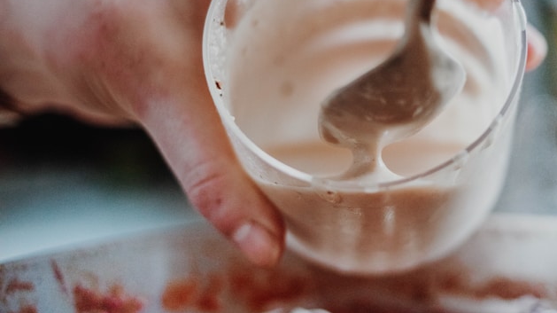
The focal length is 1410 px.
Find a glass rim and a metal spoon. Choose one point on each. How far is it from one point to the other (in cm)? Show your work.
Glass rim: pixel (336, 180), depth ≈ 38.7 cm
Metal spoon: pixel (417, 46), depth ≈ 37.4 cm
Offset in the image plane ≈ 4.2 cm
Depth offset = 38.7 - 37.4 = 1.3 cm
Distance = sqrt(offset in the image plane^2 + depth offset^2) = sqrt(4.2^2 + 1.3^2) = 4.4 cm
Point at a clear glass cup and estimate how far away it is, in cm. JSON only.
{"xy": [331, 42], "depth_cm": 44.2}
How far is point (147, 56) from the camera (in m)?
0.438
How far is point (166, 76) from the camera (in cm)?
43.4
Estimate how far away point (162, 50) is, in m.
0.437
